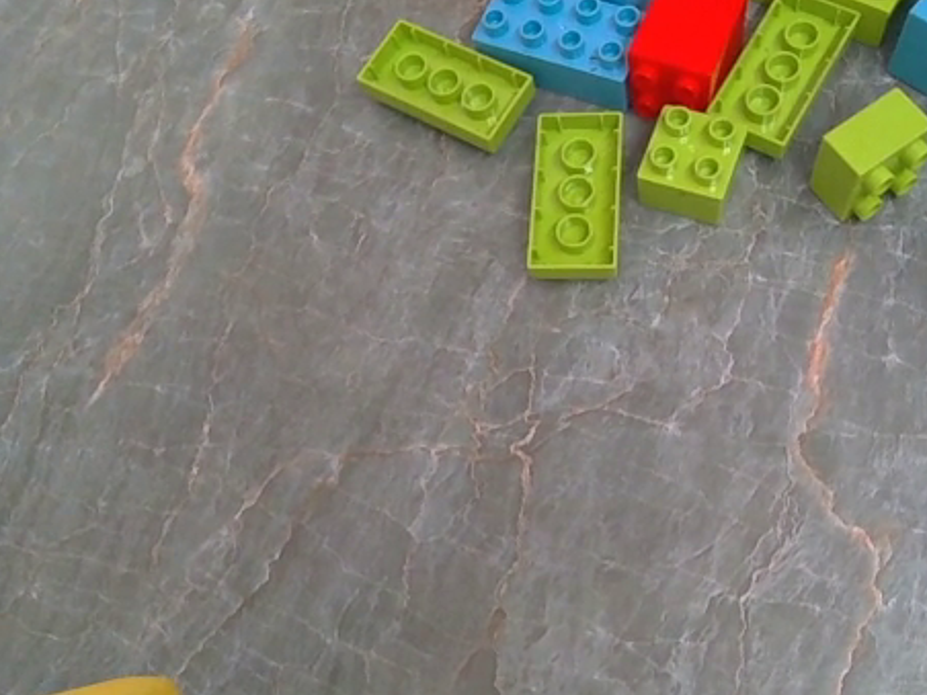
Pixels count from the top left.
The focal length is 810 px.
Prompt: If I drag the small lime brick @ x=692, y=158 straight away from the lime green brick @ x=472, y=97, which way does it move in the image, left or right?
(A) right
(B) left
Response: A

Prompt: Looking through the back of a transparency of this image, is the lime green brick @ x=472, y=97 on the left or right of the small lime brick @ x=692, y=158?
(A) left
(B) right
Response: B

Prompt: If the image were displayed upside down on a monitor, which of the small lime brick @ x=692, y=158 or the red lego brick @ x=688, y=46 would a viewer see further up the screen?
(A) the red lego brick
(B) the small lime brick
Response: B

